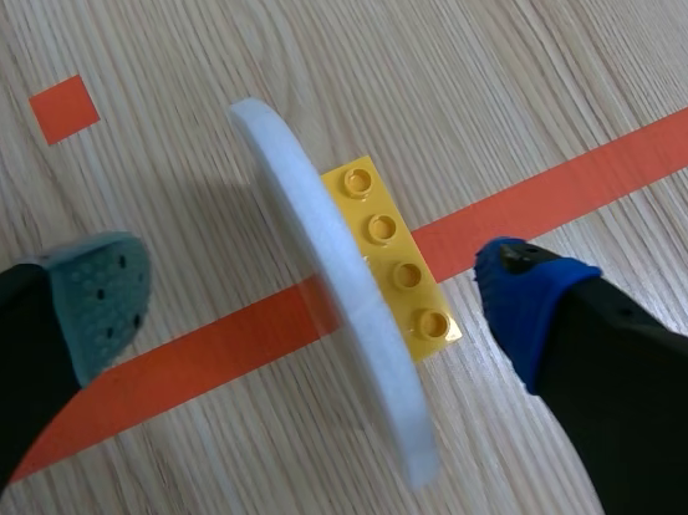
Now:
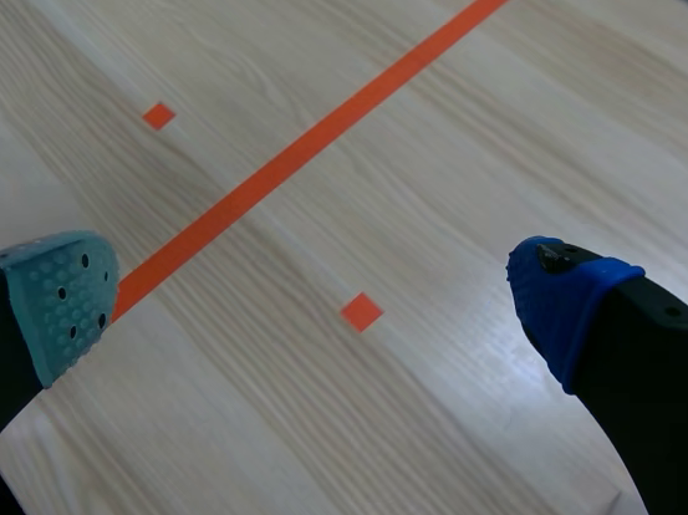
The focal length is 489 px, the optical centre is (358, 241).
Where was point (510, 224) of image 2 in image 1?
out of view
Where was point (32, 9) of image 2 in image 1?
out of view
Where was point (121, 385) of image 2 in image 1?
out of view
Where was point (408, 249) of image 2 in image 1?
out of view
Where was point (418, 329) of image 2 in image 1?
out of view
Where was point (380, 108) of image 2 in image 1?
hidden
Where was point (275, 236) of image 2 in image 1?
[199, 490]
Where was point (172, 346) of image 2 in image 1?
out of view
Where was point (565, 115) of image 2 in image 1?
out of view
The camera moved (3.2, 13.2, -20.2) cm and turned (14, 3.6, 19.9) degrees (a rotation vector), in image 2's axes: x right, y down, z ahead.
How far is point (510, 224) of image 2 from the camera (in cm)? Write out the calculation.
In image 1: out of view, so can't triangulate
Depth ≈ 33.1 cm
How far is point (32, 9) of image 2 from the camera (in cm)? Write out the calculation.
In image 1: out of view, so can't triangulate
Depth ≈ 42.3 cm
